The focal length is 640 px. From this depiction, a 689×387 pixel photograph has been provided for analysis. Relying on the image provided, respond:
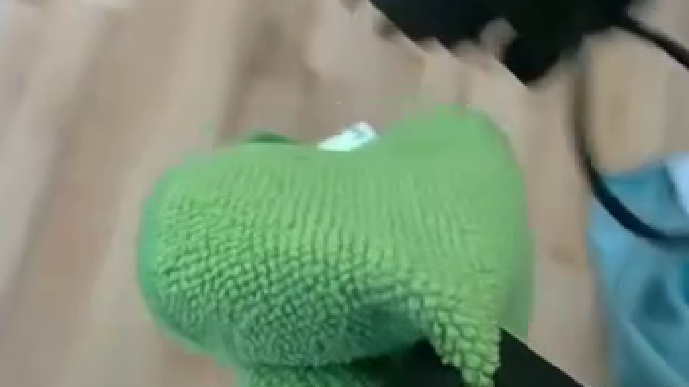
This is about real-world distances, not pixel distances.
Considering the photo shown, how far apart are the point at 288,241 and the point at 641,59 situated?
559 mm

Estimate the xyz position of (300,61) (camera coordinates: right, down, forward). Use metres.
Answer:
(-0.033, -0.102, 0.508)

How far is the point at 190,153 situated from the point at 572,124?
1.019 ft

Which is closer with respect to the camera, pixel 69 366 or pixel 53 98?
pixel 69 366

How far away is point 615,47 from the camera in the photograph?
1.851 feet

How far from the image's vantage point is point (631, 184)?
501 millimetres

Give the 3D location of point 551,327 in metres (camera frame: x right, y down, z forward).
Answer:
(0.158, 0.103, 0.467)

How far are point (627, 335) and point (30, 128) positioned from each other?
0.45 metres

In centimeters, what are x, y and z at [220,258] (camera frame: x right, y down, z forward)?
(-1.9, 1.0, 10.0)

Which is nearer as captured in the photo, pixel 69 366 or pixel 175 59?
pixel 69 366

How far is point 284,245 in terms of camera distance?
9.9 cm

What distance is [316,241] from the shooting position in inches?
3.86

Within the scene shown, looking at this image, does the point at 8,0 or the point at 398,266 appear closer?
the point at 398,266

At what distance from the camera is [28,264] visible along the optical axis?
1.407ft

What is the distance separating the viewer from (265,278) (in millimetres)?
99

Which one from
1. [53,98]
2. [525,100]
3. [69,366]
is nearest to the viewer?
[69,366]

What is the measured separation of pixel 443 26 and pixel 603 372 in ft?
1.00

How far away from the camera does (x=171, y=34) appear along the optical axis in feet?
1.64

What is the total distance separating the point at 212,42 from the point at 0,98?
0.15 metres

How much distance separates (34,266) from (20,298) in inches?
0.85

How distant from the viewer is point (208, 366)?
16.65 inches

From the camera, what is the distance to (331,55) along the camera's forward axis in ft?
1.69

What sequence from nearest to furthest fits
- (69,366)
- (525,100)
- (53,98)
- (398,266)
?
(398,266), (69,366), (53,98), (525,100)
